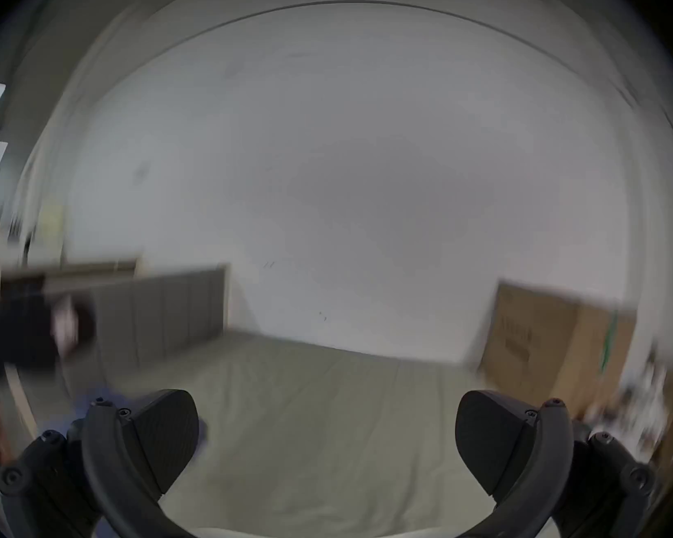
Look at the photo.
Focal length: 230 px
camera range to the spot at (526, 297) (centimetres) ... 76.7
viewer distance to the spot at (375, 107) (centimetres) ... 107.9
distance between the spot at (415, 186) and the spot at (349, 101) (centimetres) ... 61.4
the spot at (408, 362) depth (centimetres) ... 101.2
